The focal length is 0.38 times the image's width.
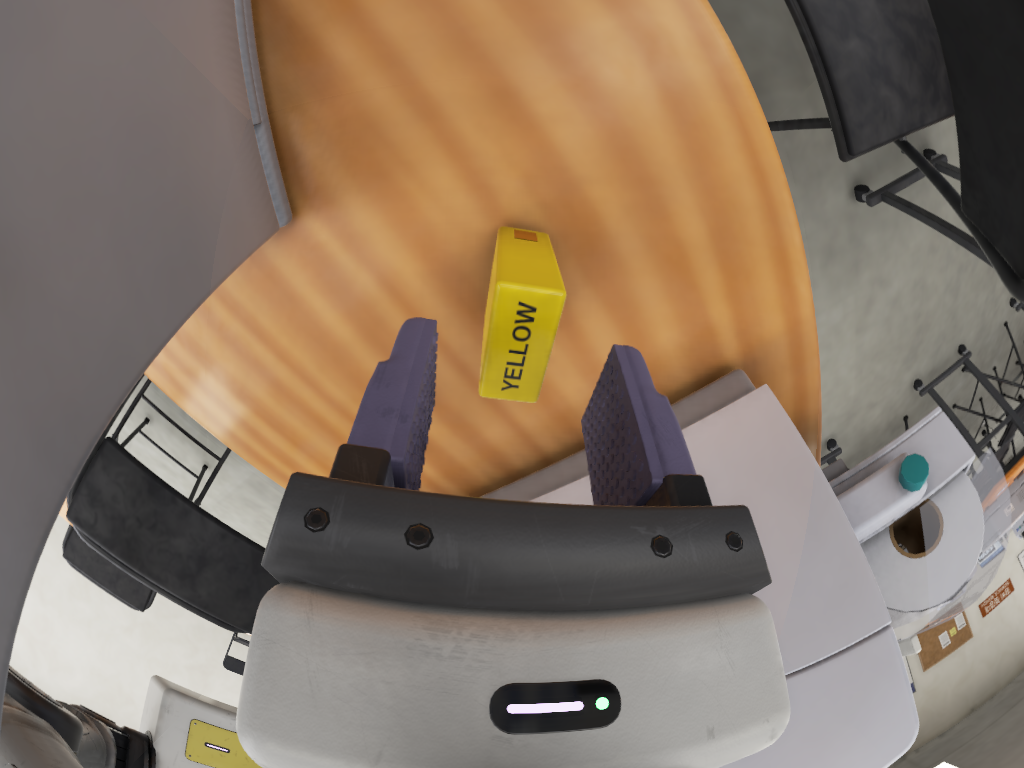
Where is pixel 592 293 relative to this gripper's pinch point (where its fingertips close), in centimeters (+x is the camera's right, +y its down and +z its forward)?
(4.0, -4.4, 6.4)

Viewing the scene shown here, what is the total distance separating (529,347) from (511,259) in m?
0.033

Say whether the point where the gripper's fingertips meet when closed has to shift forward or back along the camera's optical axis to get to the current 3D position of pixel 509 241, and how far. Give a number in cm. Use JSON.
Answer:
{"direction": "forward", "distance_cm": 2.3}

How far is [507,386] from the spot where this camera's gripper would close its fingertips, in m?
0.018

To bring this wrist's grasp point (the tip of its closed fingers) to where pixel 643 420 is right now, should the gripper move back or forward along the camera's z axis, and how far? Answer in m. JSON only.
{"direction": "back", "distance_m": 0.033}

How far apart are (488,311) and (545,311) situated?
0.102 feet

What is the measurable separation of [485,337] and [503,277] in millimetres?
29

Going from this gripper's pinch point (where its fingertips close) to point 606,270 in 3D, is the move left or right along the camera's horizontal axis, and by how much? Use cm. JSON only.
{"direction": "right", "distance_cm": 4.6}

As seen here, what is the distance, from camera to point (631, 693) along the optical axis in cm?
4.3

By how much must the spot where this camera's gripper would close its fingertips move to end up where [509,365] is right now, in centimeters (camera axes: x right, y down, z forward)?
(-0.3, -0.4, 1.1)

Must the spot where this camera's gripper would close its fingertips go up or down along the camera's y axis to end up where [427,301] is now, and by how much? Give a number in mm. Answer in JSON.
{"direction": "up", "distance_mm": 40}

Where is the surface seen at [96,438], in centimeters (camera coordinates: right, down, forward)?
(-8.2, 1.1, 4.5)

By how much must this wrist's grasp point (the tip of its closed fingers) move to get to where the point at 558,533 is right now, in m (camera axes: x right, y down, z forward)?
(0.006, 0.029, -0.068)

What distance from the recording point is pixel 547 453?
274 millimetres

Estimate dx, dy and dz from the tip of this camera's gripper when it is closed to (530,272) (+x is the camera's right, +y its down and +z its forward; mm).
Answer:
(5, -36, 0)

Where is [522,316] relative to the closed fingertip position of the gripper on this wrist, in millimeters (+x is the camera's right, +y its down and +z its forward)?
(2, -20, -2)

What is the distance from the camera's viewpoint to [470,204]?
0.543 feet

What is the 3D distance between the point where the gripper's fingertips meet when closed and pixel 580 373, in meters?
0.105

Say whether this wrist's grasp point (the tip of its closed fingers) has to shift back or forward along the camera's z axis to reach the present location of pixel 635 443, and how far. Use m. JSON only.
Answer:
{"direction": "back", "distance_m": 0.035}

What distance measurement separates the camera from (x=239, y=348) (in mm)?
211
